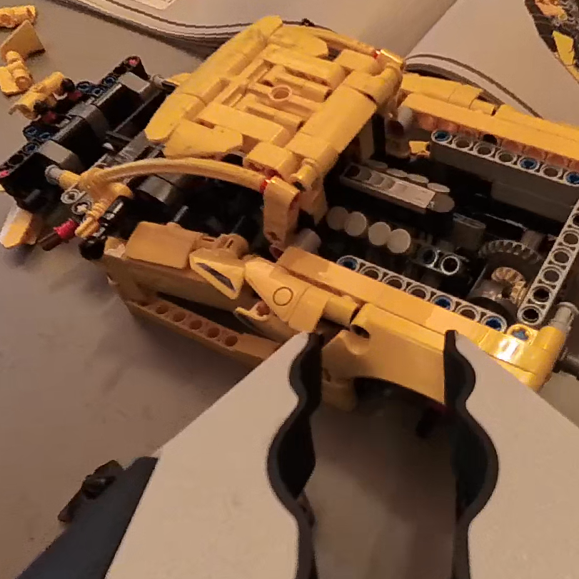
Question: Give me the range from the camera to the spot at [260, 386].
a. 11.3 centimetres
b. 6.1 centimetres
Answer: a

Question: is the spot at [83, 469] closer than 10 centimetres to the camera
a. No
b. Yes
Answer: a

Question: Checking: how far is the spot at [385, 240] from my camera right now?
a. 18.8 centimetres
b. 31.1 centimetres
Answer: a

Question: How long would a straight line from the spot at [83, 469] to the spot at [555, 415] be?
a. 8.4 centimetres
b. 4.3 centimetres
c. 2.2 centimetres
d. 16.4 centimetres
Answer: d

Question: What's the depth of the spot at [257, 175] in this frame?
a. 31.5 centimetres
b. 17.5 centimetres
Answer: b

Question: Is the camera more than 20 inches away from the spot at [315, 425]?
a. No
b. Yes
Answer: a

